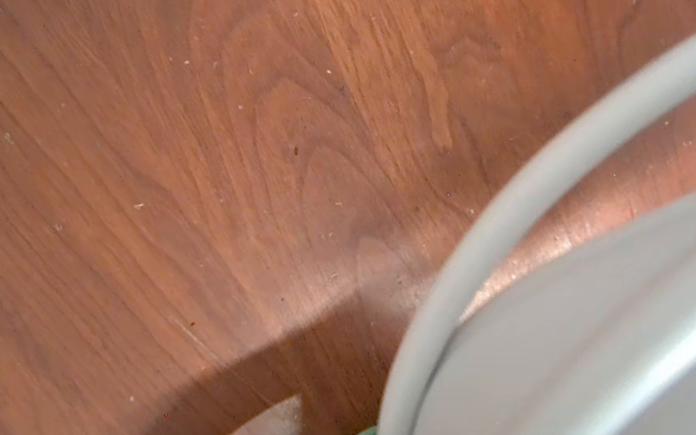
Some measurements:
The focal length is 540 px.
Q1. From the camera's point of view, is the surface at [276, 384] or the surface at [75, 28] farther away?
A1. the surface at [276, 384]

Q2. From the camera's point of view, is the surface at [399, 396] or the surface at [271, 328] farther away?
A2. the surface at [271, 328]

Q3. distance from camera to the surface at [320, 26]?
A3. 7.3 inches

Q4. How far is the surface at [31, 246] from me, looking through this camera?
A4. 7.6 inches

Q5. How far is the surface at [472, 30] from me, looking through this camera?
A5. 7.6 inches

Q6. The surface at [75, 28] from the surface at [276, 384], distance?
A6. 5.4 inches

